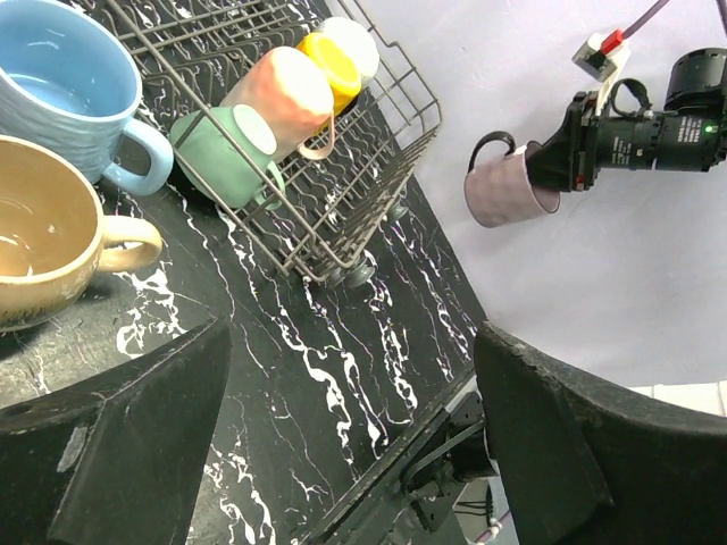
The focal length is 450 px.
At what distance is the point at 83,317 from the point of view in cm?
30.7

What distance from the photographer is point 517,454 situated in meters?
0.108

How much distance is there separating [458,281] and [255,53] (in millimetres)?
435

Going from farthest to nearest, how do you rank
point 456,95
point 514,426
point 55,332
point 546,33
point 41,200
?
point 456,95
point 546,33
point 55,332
point 41,200
point 514,426

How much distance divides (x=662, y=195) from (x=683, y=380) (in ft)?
0.880

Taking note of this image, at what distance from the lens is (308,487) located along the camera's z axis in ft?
1.249

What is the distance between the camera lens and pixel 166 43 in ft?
1.474

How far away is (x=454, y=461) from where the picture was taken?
504 millimetres

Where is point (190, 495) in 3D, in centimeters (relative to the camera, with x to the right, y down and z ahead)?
(-4.3, 5.8, 11.6)

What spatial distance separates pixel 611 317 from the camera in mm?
660

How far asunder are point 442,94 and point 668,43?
30.0 cm

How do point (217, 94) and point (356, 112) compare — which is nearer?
point (217, 94)

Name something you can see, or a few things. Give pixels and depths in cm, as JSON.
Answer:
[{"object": "tan mug", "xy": [46, 227], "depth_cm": 27.4}, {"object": "ribbed blue mug", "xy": [57, 80], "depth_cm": 32.0}]

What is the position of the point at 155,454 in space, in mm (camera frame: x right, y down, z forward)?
(-43, 39, 96)

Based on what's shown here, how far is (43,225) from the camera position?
0.899ft

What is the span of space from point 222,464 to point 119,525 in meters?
0.278

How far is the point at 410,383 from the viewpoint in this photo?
1.741 feet

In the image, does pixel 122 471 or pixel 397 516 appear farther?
pixel 397 516
